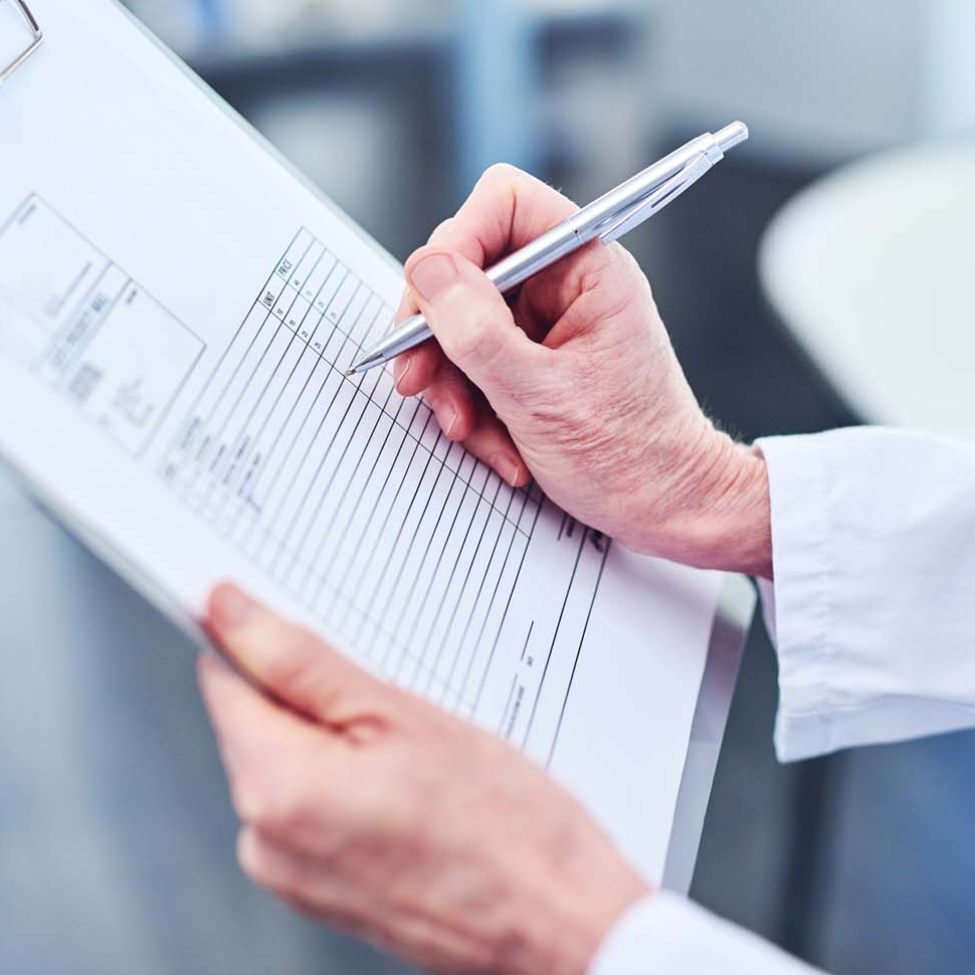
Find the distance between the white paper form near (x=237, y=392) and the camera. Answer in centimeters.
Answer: approx. 49.0 cm
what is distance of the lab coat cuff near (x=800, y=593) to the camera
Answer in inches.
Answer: approx. 23.3 in
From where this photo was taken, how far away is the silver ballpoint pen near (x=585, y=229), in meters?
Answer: approx. 0.546 m
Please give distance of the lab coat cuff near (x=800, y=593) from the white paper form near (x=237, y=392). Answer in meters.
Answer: approx. 0.198 m
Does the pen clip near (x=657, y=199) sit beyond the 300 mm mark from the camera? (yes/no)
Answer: yes
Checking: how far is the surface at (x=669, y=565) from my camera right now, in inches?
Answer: approx. 23.1 in
